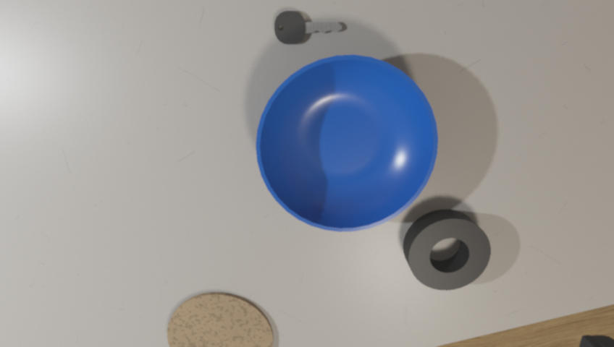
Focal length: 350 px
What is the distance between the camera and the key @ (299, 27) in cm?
25.3
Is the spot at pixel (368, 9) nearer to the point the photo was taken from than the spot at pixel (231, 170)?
Yes.
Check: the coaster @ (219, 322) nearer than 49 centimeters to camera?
Yes.
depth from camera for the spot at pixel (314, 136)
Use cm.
27.6
